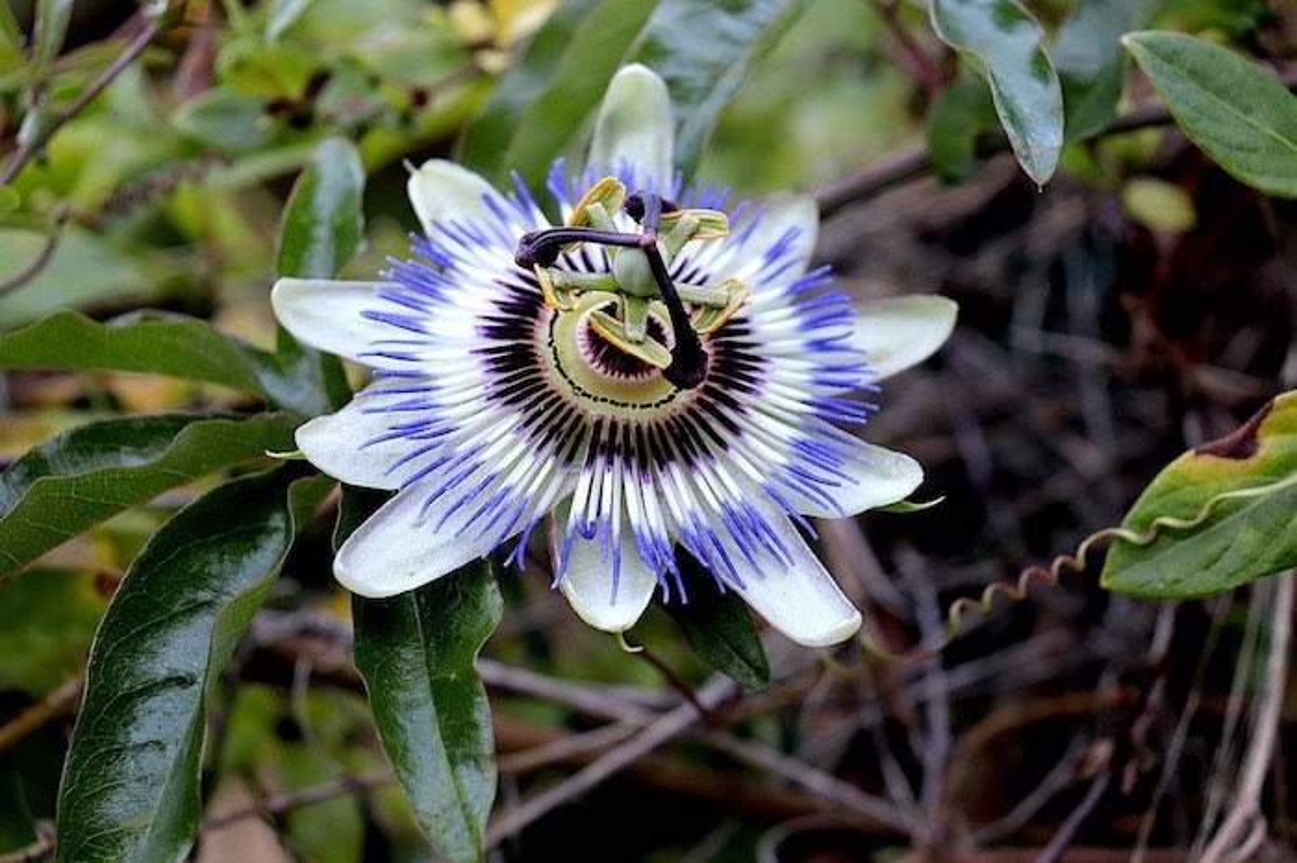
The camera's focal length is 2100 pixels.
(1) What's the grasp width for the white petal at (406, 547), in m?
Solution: 0.011 metres.
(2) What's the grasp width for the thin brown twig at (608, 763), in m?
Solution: 0.003 metres.
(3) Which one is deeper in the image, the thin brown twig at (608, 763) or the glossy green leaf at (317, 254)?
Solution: The thin brown twig.
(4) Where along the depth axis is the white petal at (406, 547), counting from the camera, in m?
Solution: 0.254 metres.
